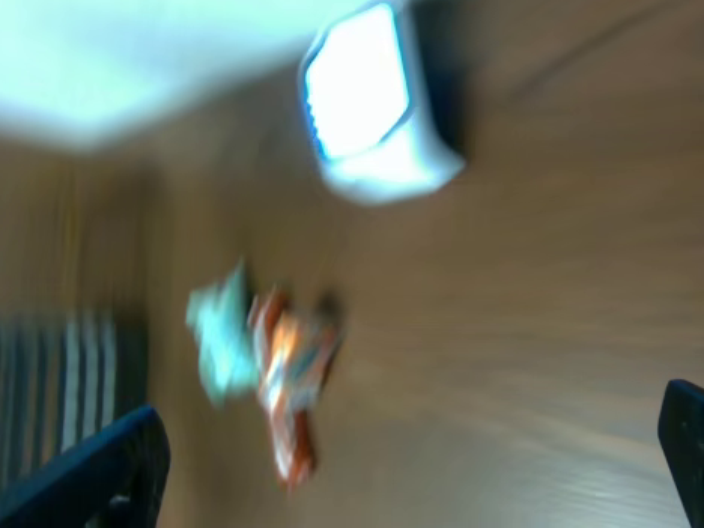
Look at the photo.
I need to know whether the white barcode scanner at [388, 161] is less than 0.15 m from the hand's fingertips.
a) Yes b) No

b

